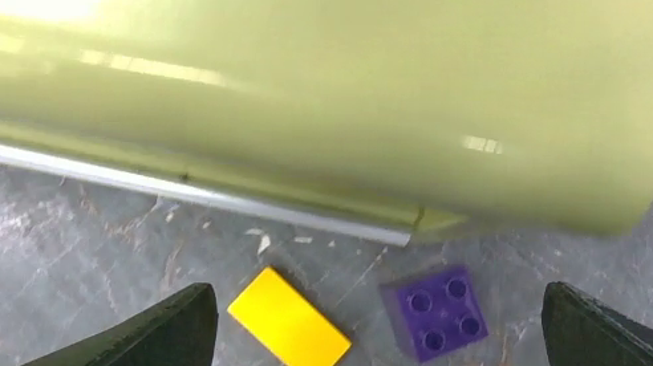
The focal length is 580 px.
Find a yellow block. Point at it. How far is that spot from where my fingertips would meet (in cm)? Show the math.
Where the fingertips would meet: at (378, 294), depth ≈ 15.0 cm
Yellow block: at (272, 310), depth ≈ 24.3 cm
Forward = object depth - fingertip depth = 24.3 - 15.0 = 9.3 cm
Right of the fingertips ≈ -4.6 cm
Down from the fingertips ≈ 1.8 cm
Total distance = sqrt(forward^2 + right^2 + down^2) = sqrt(9.3^2 + (-4.6)^2 + 1.8^2) = 10.5 cm
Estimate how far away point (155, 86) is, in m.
0.081
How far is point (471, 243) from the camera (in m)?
0.275
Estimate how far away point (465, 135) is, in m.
0.087
